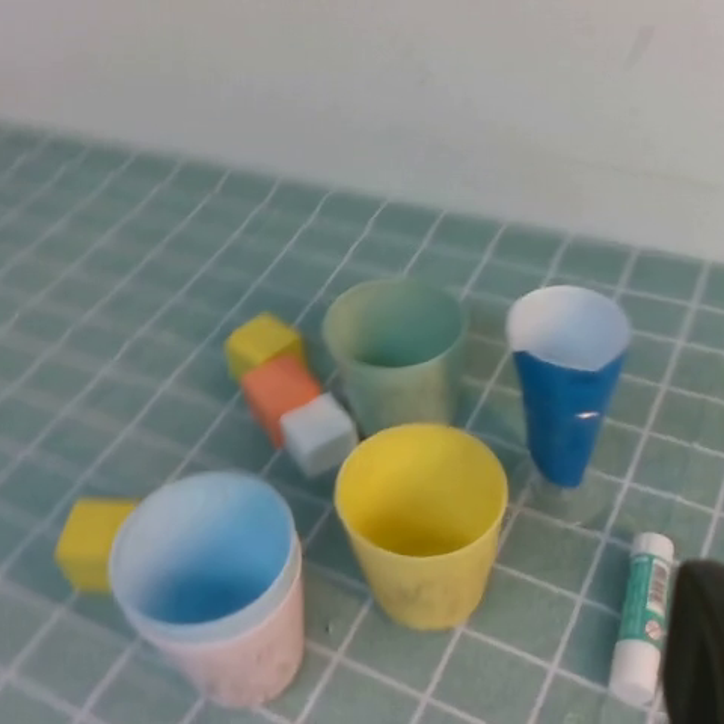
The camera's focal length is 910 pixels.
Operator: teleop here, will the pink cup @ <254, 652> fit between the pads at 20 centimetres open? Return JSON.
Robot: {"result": true}
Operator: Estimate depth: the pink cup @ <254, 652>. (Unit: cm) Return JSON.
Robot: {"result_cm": 38.8}
